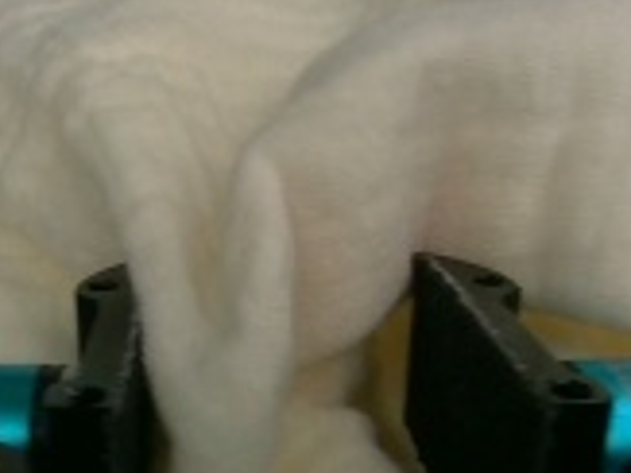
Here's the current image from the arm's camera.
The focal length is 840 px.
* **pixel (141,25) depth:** 0.138m
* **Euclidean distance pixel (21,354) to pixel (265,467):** 0.054m
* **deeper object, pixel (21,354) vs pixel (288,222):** pixel (21,354)
